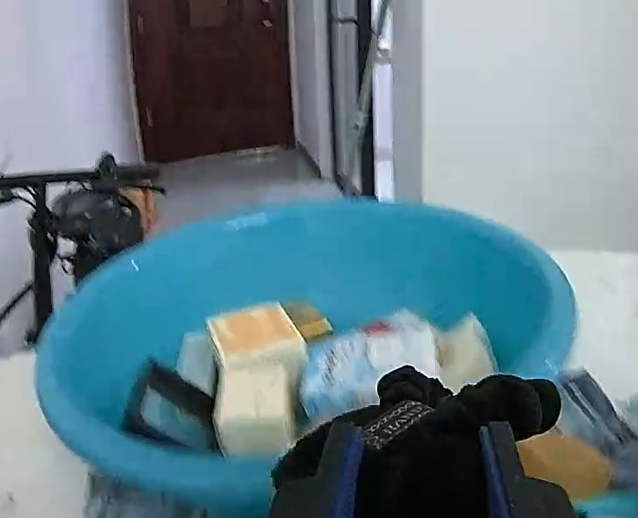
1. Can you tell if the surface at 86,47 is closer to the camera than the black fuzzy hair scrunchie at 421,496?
No.
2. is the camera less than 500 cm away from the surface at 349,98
Yes.
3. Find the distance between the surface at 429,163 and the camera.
160 cm.
